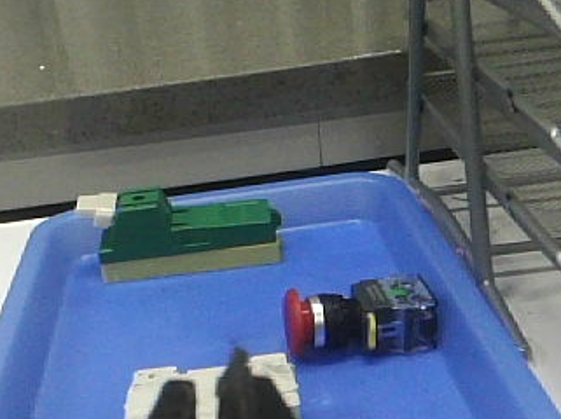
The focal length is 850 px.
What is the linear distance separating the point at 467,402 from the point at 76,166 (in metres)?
0.39

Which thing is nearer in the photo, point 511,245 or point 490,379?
point 490,379

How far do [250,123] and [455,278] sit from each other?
10.43 inches

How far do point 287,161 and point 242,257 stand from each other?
15.9 cm

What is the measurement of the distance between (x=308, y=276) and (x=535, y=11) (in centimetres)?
22.2

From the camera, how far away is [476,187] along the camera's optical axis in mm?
482

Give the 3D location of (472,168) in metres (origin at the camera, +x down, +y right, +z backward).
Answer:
(-0.022, 0.105, -0.480)

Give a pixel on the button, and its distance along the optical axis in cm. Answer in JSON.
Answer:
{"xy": [366, 316], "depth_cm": 44.3}

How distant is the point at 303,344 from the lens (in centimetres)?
44.6

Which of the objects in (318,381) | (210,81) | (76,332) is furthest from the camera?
(210,81)

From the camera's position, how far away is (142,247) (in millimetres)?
556

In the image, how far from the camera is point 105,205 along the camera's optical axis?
0.56 meters

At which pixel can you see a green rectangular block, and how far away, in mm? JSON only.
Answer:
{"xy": [186, 234], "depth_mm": 556}

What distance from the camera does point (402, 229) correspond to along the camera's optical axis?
1.802ft

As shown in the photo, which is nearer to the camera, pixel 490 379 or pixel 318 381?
pixel 490 379

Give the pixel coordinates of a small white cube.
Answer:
(151, 391)

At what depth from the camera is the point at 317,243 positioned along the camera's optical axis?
58.8 cm

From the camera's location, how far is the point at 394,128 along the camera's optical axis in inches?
27.55

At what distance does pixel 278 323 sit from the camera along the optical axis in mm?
495

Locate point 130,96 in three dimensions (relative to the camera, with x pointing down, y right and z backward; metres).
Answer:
(-0.087, -0.116, -0.658)
